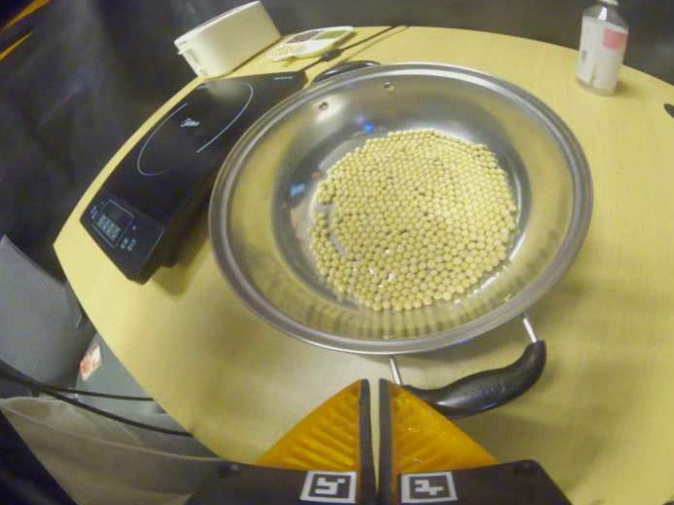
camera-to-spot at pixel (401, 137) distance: 10.7 in.
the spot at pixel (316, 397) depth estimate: 8.2 in.
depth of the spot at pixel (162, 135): 14.5 in.
